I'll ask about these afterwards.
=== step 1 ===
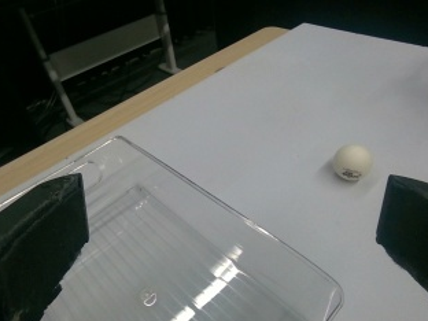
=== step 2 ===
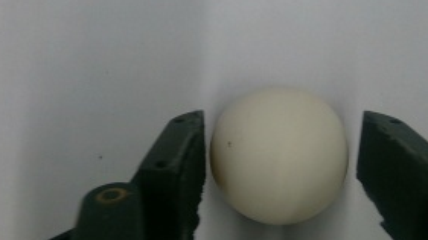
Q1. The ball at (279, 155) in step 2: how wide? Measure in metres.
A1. 0.034m.

